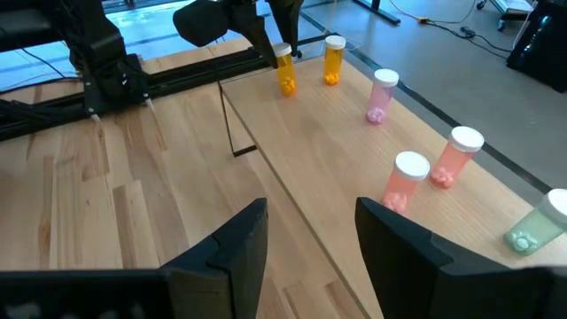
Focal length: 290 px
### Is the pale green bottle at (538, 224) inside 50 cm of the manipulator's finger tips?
yes

